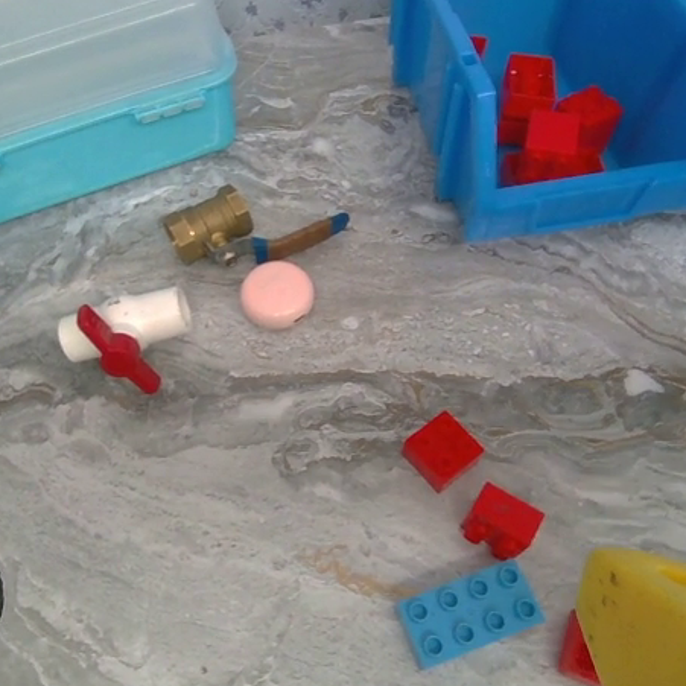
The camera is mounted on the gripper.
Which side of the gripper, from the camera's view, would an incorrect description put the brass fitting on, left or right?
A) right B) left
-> A) right
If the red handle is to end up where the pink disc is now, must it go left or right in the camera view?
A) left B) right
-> B) right
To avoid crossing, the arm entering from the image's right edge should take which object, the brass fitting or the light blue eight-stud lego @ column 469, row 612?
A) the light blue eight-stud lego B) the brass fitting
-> A) the light blue eight-stud lego
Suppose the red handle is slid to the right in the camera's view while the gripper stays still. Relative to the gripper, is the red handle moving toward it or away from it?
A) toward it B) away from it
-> A) toward it
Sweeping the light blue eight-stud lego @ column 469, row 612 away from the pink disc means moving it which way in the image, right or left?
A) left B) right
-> B) right
